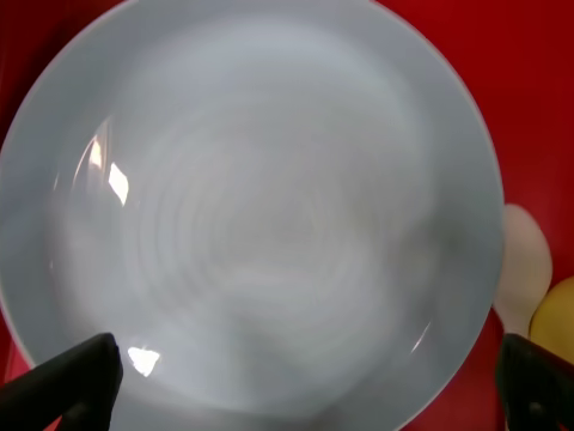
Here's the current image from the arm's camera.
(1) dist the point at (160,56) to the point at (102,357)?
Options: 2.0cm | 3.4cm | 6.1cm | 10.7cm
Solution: 10.7cm
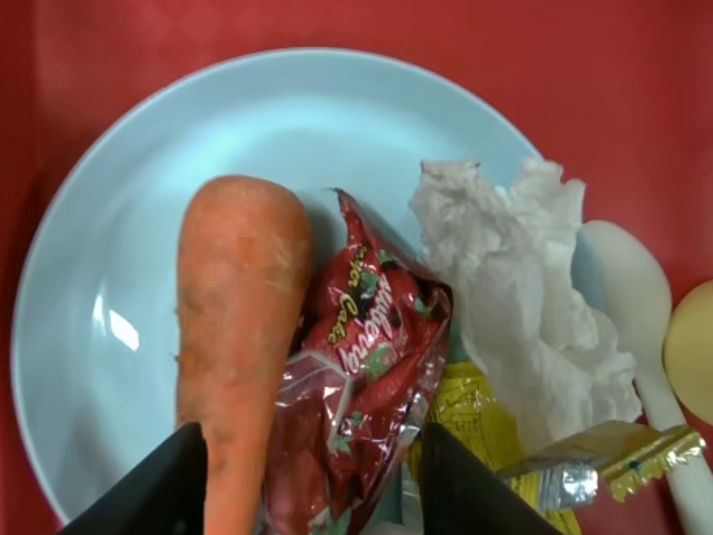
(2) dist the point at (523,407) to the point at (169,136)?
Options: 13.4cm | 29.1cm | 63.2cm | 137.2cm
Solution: 13.4cm
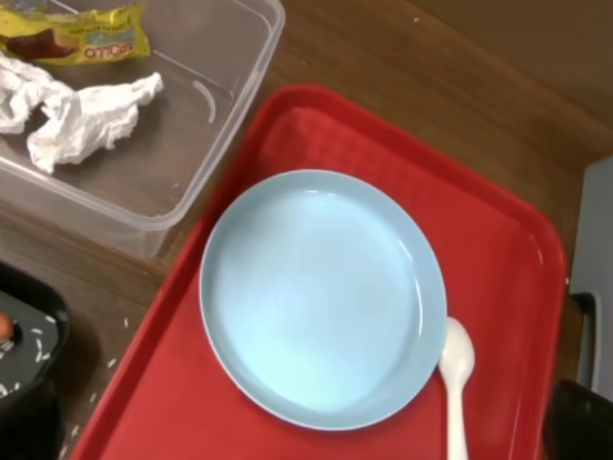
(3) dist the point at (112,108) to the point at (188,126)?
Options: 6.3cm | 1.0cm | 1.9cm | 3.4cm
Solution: 6.3cm
